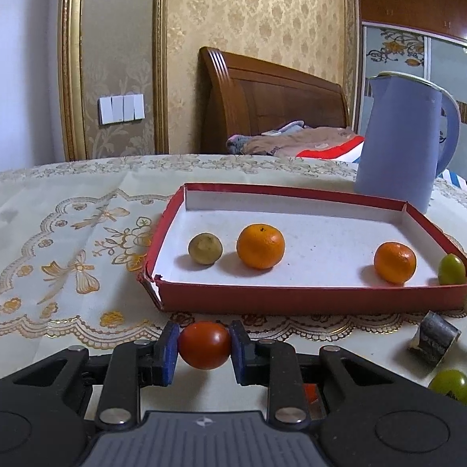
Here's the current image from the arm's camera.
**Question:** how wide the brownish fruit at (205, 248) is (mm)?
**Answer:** 29 millimetres

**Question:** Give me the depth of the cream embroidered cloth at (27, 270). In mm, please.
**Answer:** 257 millimetres

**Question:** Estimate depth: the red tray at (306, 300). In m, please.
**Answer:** 0.200 metres

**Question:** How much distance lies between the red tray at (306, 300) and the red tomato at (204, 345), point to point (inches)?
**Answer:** 4.0 inches

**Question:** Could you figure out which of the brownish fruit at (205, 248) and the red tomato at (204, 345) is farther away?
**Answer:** the brownish fruit

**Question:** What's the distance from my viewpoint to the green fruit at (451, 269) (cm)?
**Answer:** 22.4 centimetres

